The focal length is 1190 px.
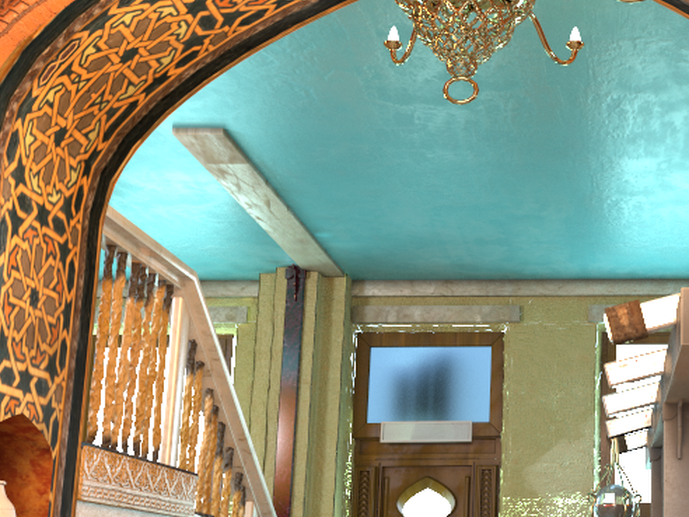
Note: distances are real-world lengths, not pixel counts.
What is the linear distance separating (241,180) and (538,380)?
3978 mm

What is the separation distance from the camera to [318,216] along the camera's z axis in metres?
10.6

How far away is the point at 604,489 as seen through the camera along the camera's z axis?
28.3 ft

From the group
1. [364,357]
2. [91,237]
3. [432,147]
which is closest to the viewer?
[91,237]

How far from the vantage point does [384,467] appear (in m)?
12.4

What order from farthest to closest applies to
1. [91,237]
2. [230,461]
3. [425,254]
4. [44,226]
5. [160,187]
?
[425,254], [160,187], [230,461], [91,237], [44,226]

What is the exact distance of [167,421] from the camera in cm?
709

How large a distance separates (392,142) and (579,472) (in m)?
4.59

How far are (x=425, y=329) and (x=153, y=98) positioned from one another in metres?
6.92

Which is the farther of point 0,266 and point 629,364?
point 629,364

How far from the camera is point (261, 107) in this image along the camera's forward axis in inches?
331

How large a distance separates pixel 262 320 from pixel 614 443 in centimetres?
467

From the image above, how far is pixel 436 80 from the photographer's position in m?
7.73

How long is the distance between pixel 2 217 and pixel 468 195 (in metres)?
5.21

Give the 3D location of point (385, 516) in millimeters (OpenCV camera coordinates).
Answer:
(439, 2598, 12227)

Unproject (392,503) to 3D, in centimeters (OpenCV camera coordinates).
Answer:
(51, 248, 1226)

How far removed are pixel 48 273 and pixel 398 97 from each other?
10.4 ft

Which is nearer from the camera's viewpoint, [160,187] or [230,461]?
[230,461]

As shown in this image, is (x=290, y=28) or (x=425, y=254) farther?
(x=425, y=254)

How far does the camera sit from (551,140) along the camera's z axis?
8542 millimetres

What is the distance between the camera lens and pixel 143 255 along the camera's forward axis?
6.70 m

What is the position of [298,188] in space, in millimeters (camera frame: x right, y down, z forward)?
(-335, -544, 9957)

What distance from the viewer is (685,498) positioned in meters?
6.41
